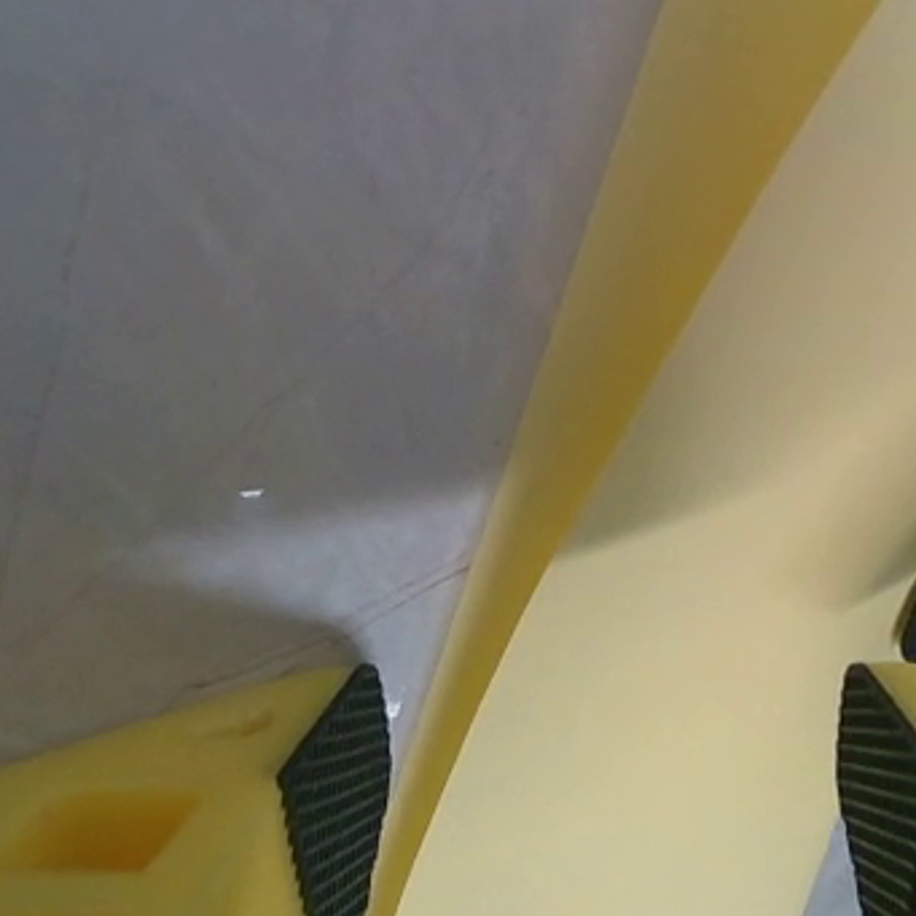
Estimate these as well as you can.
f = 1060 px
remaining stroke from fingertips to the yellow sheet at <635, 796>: 2.3 centimeters
